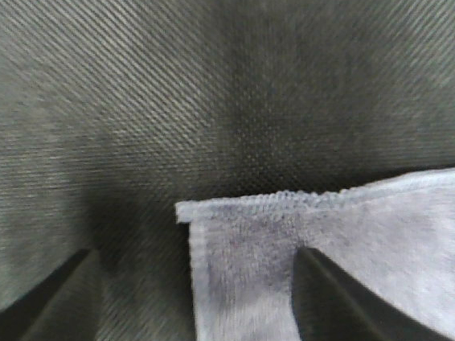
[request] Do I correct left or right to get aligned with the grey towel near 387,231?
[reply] Right
